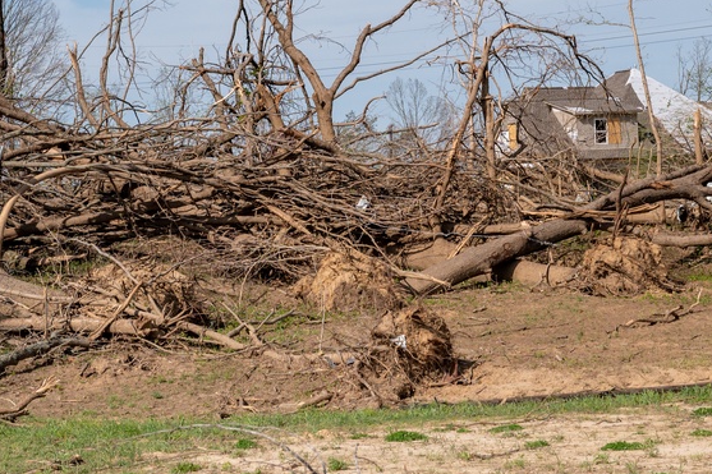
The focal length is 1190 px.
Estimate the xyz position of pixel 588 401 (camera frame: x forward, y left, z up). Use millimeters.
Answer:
(8699, -1670, -1182)

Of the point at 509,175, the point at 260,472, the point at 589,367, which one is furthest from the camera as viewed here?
the point at 509,175

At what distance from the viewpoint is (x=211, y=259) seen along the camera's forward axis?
13241 mm

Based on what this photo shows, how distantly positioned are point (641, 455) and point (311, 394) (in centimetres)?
372

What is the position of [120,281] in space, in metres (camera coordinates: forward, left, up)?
(11.45, 2.28, -0.43)

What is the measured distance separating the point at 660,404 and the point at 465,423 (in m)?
1.39

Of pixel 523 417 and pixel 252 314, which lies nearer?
pixel 523 417

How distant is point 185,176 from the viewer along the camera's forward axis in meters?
13.0

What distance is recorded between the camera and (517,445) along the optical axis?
718cm

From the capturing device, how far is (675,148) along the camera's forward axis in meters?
19.2

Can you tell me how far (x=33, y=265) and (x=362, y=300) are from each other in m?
4.04

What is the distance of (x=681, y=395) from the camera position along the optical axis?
877cm

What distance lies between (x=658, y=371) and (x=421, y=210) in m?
4.94

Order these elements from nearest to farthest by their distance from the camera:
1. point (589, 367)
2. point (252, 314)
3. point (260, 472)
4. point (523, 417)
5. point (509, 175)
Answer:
1. point (260, 472)
2. point (523, 417)
3. point (589, 367)
4. point (252, 314)
5. point (509, 175)

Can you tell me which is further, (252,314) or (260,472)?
(252,314)

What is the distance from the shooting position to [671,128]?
26.1 m

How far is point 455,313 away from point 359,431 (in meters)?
4.55

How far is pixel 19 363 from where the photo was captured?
10606mm

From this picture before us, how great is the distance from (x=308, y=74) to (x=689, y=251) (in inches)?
212

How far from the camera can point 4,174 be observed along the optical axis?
12631mm

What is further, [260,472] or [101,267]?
[101,267]

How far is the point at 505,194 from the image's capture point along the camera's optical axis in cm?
1484

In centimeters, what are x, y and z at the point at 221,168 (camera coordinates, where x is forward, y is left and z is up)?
(1347, 153, 79)
